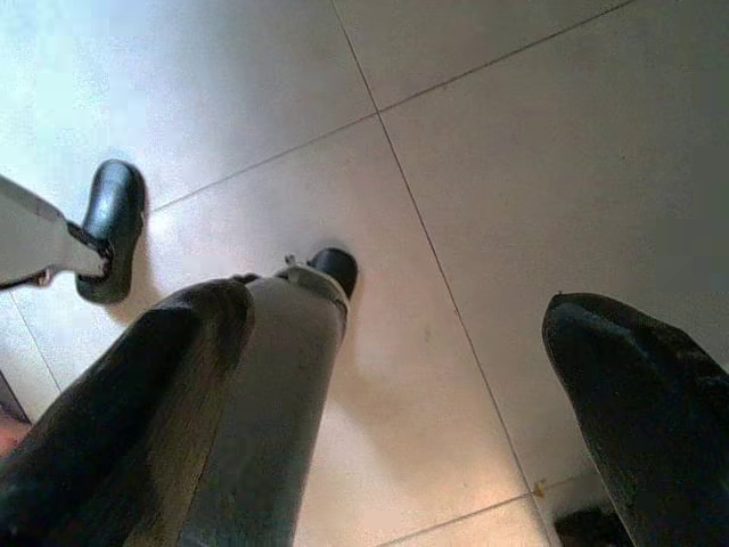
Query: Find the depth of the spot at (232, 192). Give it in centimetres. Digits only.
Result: 61
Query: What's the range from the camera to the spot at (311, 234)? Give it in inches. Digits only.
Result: 24
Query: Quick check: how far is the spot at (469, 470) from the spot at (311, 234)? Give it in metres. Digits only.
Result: 0.40
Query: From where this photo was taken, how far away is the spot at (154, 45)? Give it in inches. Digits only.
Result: 23
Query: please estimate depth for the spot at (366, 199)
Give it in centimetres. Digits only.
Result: 60
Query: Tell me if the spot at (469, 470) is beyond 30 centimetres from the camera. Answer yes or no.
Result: Yes.
